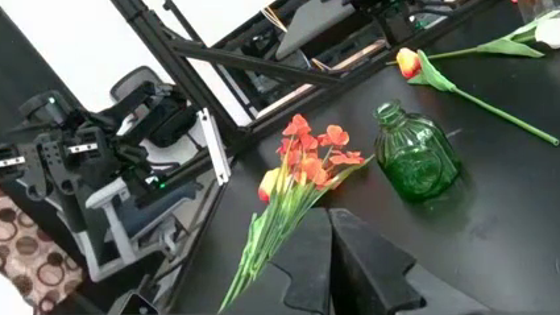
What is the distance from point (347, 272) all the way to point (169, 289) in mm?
474

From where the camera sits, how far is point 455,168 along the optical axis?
0.368m

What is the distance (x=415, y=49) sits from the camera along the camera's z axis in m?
0.684

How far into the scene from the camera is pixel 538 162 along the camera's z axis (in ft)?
1.061

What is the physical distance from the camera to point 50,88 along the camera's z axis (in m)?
2.457

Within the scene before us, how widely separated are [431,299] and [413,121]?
328mm

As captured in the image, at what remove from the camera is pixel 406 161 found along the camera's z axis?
35.9cm

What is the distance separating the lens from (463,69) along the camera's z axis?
20.89 inches

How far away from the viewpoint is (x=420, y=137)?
1.181ft

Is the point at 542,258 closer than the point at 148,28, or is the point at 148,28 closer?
the point at 542,258

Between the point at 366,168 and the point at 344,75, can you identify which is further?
the point at 344,75

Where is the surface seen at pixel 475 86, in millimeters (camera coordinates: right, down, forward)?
(222, -81, 476)

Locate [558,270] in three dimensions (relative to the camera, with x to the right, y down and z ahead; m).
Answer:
(0.164, 0.067, 0.245)

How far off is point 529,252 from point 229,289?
0.282 m

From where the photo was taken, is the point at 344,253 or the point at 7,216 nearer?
the point at 344,253

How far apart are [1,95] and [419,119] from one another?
2467 mm

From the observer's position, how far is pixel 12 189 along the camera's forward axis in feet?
7.156
